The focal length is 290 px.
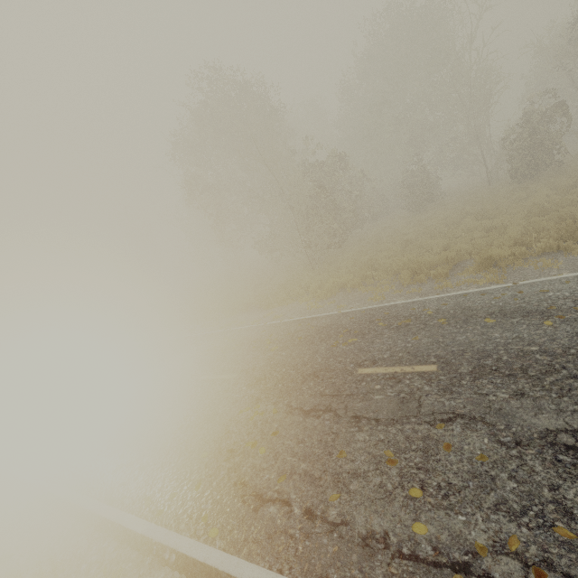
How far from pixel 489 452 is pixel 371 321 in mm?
4697

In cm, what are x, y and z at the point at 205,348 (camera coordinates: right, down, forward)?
(-323, 229, 1118)

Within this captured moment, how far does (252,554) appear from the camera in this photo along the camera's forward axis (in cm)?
354

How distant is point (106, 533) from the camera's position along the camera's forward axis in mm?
4793

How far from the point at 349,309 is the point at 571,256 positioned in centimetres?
628

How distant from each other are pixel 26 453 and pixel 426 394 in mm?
10934

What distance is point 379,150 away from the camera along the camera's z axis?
2766 centimetres

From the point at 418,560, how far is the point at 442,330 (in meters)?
4.44

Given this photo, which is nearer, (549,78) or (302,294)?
(302,294)

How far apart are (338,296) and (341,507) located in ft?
28.8

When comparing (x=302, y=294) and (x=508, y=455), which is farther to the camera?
(x=302, y=294)

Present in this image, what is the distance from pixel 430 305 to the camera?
25.7ft

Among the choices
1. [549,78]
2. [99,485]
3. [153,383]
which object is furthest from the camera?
[549,78]

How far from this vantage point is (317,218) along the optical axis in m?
18.0

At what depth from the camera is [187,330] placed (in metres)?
15.6

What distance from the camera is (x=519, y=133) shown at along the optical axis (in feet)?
60.4

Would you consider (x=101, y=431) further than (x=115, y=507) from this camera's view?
Yes

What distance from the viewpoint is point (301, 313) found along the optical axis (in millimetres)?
11641

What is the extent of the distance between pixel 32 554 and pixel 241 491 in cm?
409

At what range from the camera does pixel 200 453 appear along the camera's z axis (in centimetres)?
554

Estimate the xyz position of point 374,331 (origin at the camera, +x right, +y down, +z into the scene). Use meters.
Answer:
(2.21, 1.11, 7.48)

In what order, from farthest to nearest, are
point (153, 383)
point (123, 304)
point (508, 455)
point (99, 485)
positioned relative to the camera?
1. point (123, 304)
2. point (153, 383)
3. point (99, 485)
4. point (508, 455)

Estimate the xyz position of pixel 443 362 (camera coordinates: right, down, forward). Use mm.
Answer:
(2870, 1364, 5355)
